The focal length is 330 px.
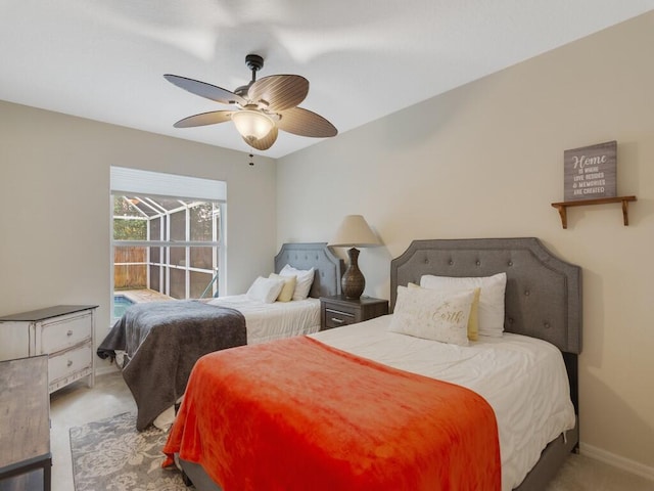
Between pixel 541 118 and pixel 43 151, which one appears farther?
pixel 43 151

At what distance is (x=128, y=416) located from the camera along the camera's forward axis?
2.50 meters

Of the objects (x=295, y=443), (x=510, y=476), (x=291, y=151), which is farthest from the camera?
(x=291, y=151)

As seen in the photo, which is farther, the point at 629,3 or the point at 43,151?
the point at 43,151

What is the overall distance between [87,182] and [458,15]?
11.5 feet

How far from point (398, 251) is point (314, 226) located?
52.0 inches

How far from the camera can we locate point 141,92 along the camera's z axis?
8.97 ft

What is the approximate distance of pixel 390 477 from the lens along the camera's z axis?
0.88 meters

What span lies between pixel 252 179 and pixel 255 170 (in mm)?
141

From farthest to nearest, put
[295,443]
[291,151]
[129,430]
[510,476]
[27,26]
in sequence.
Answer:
[291,151], [129,430], [27,26], [510,476], [295,443]

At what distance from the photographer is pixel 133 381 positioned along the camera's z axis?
2.38 metres

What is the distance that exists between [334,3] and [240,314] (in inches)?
93.0

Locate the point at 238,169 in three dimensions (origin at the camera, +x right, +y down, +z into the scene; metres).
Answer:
(-1.16, -1.00, 4.38)

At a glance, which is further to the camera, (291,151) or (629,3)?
(291,151)

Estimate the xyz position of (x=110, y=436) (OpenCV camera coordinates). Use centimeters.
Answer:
(-145, 127, 223)

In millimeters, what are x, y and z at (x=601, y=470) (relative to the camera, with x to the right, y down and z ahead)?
(1541, 1259, 1876)

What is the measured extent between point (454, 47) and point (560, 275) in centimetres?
158

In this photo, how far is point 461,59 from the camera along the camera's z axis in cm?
227

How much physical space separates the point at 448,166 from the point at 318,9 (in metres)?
1.54

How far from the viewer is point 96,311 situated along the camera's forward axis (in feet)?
11.0

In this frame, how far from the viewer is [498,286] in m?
2.20

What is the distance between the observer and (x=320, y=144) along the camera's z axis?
4.03 metres

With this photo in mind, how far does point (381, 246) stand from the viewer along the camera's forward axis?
3.30 meters
